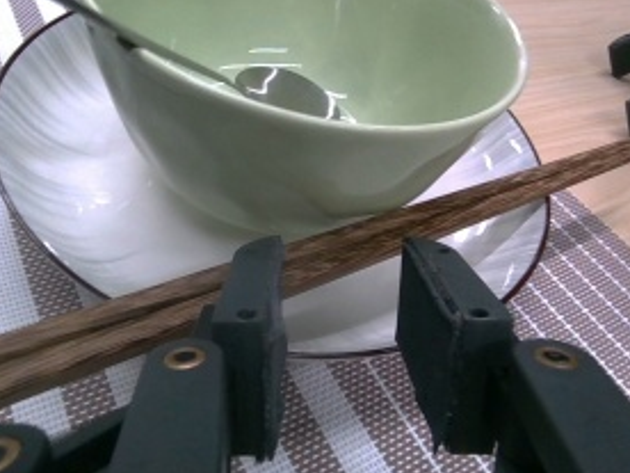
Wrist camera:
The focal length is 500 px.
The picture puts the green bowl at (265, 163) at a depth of 11cm.
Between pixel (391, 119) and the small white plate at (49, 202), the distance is 12cm.
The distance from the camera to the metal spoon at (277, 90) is 18cm.
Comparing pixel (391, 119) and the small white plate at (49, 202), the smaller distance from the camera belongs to the small white plate at (49, 202).
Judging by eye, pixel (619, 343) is 18cm from the camera.
